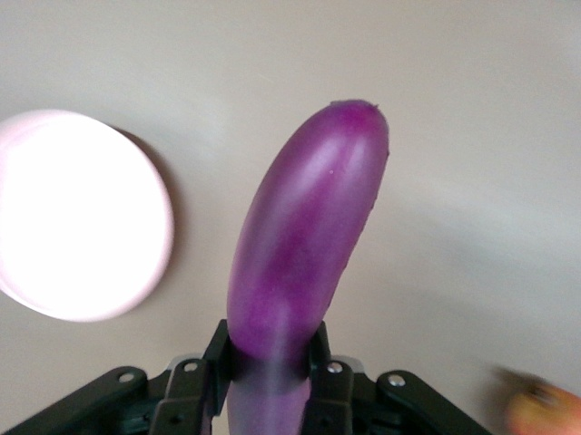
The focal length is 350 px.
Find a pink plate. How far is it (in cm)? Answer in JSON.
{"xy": [87, 219], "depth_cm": 35.3}
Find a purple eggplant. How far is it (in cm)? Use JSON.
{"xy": [315, 197], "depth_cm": 9.3}
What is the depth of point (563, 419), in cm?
30.3
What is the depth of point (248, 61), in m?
0.333
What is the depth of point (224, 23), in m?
0.329
